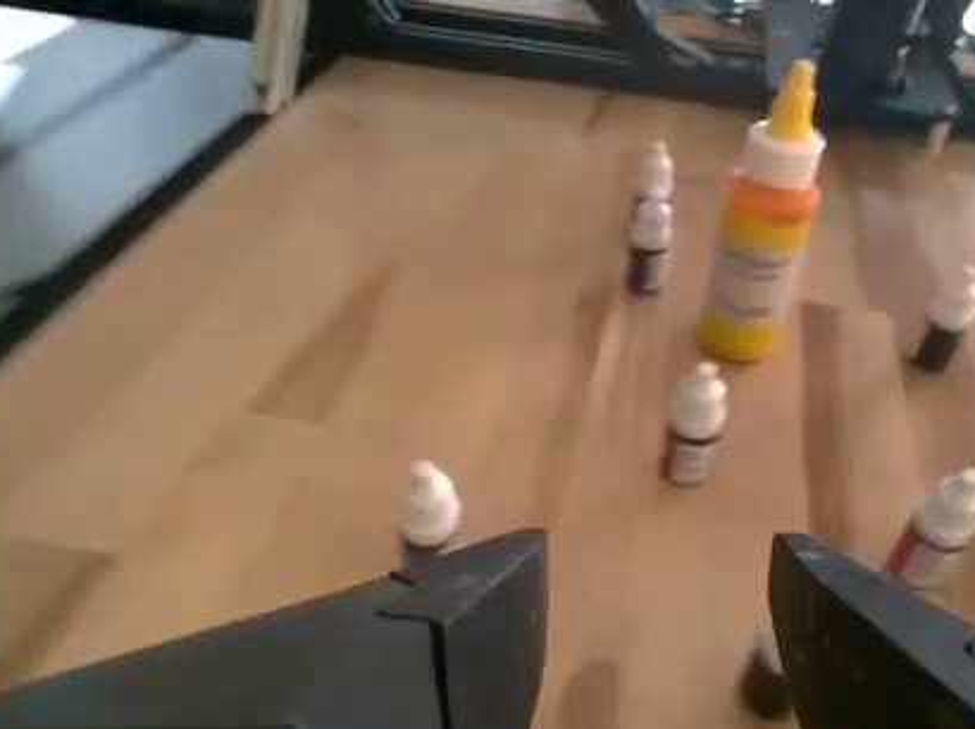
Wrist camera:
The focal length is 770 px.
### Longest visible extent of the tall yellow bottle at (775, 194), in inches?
4.7 inches.

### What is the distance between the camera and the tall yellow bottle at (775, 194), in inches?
11.3 inches.

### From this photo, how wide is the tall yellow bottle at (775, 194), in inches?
1.4 inches.

